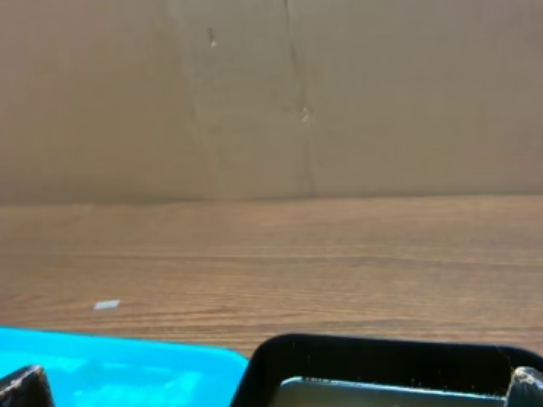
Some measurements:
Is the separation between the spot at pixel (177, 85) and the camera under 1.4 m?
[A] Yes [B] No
[A] Yes
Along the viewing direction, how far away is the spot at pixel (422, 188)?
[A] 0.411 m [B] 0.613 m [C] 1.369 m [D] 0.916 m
[B] 0.613 m
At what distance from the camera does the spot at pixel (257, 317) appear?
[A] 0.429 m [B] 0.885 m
[A] 0.429 m
